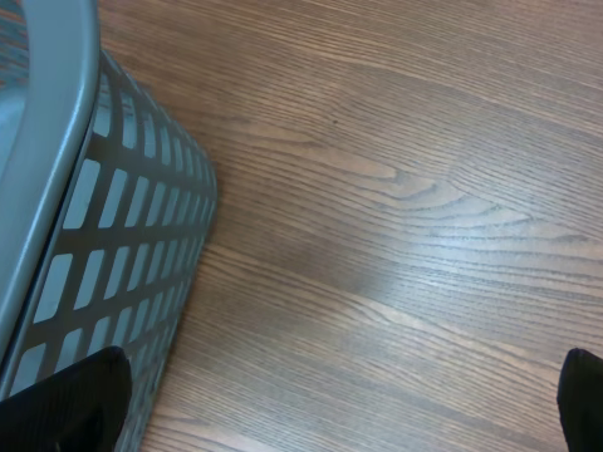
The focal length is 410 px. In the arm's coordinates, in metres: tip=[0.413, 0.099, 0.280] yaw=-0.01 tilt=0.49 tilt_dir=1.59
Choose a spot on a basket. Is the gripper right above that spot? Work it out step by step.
Basket: pixel (57, 240)
Where the gripper would land: (343, 275)
Error right in the picture: about -0.100 m
Error up in the picture: about 0.029 m
Picture right, in the arm's axes = (cos(yaw), sin(yaw)) = (cos(-0.01), sin(-0.01)) = (1.000, -0.010)
Picture up, in the arm's axes = (-sin(yaw), cos(yaw)) = (0.010, 1.000)
Move = error right * picture right + error up * picture up = -0.100 * (1.000, -0.010) + 0.029 * (0.010, 1.000) = (-0.100, 0.030) m
New position = tip + move = (0.413, 0.099) + (-0.100, 0.030) = (0.313, 0.129) m
Length of the move = sqrt((-0.100)^2 + 0.030^2) = 0.104 m
Lined up (within 0.02 m)? 0.104 >= 0.02, so no
